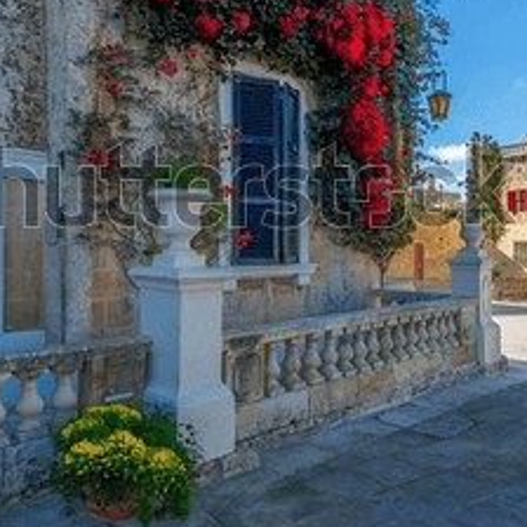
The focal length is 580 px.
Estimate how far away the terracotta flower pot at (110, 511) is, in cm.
305.1
